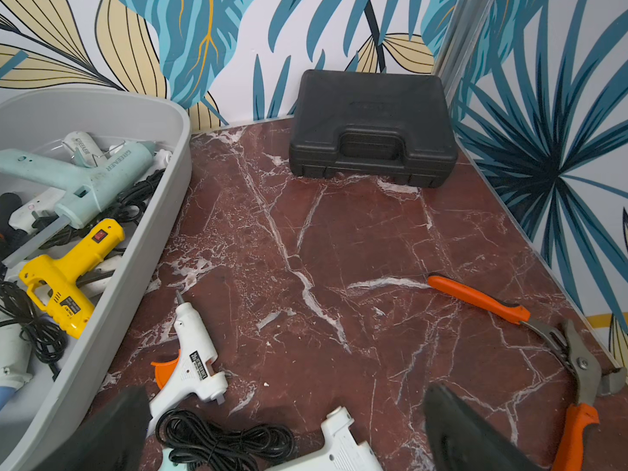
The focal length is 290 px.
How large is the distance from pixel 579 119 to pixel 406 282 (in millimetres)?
278

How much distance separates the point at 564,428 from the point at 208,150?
56.2cm

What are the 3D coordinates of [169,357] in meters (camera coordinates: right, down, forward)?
(-0.169, 0.132, 0.320)

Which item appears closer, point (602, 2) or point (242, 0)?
point (602, 2)

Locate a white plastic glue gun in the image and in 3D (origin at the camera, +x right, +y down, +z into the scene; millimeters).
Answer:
[329,463], at (12, 191, 264)

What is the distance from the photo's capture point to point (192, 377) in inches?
11.53

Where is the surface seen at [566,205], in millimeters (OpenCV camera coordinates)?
(332, -37, 425)

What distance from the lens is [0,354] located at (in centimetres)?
26.8

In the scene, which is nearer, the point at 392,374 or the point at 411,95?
the point at 392,374

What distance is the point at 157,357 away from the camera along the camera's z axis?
0.320 metres

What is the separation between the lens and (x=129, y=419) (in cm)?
8.0

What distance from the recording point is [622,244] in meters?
0.372

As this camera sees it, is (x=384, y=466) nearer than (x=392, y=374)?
Yes

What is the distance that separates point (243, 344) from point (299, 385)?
76mm

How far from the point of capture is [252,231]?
1.355ft

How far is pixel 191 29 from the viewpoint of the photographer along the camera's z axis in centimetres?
42.0

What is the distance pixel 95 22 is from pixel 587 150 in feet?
2.177

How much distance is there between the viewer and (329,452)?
268mm
